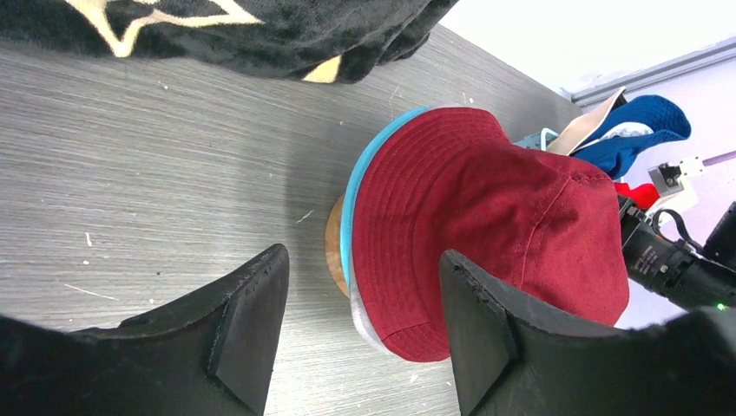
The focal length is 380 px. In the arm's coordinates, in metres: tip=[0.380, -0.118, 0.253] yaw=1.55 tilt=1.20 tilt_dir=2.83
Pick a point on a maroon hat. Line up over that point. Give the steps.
Maroon hat: pixel (476, 195)
Where the gripper would land: (208, 279)
Offset right in the picture ≈ 0.115 m
Offset up in the picture ≈ 0.050 m
Picture right, in the arm's axes = (cos(yaw), sin(yaw)) = (cos(1.55), sin(1.55)) = (0.021, 1.000)
Picture up, in the arm's axes = (-sin(yaw), cos(yaw)) = (-1.000, 0.021)
Move = offset right × picture right + offset up × picture up = 0.115 × (0.021, 1.000) + 0.050 × (-1.000, 0.021) = (-0.048, 0.116) m
Goal = tip + move = (0.380, -0.118) + (-0.048, 0.116) = (0.332, -0.002) m
Length of the move = √((-0.048)² + 0.116²) = 0.126 m
Already lined up (within 0.02 m)? 0.126 ≥ 0.02, so no
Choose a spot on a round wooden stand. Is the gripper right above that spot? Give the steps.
Round wooden stand: pixel (331, 262)
Where the gripper would land: (208, 279)
Offset right in the picture ≈ 0.121 m
Offset up in the picture ≈ 0.022 m
Picture right, in the arm's axes = (cos(yaw), sin(yaw)) = (cos(1.55), sin(1.55)) = (0.021, 1.000)
Picture up, in the arm's axes = (-sin(yaw), cos(yaw)) = (-1.000, 0.021)
Move = offset right × picture right + offset up × picture up = 0.121 × (0.021, 1.000) + 0.022 × (-1.000, 0.021) = (-0.019, 0.121) m
Goal = tip + move = (0.380, -0.118) + (-0.019, 0.121) = (0.361, 0.003) m
Length of the move = √((-0.019)² + 0.121²) = 0.122 m
Lined up (within 0.02 m)? 0.122 ≥ 0.02, so no
